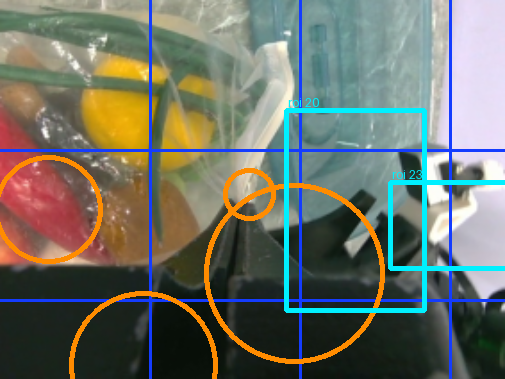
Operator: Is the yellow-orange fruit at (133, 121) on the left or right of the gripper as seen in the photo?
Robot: left
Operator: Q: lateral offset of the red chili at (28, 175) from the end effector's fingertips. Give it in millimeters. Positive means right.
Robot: -135
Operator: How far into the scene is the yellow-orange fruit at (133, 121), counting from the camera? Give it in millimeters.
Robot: 243
